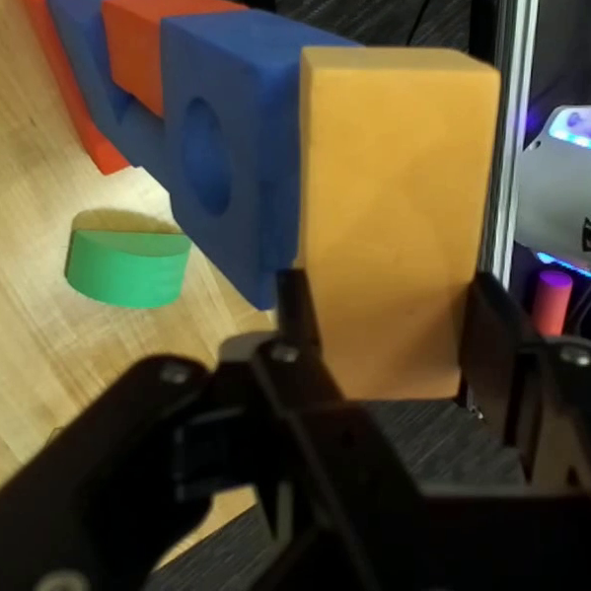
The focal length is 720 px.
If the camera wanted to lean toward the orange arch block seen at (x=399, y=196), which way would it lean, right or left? right
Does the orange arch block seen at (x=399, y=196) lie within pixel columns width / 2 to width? yes
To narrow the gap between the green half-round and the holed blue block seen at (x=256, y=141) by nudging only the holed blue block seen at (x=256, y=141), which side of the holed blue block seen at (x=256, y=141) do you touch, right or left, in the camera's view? right
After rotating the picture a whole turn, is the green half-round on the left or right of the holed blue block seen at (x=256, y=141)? left
